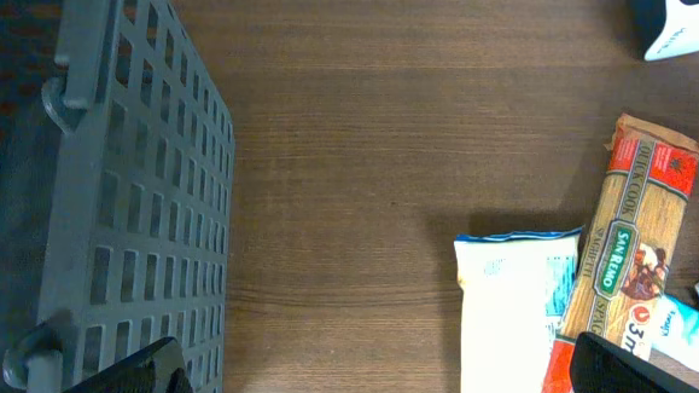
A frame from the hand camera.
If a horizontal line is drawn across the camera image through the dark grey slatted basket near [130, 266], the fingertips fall below it.
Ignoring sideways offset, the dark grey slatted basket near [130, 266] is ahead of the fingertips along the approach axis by 10.0 centimeters.
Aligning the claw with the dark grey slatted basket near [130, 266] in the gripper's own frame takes 13.0 centimeters left and 4.0 centimeters down.
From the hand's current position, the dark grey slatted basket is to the left.
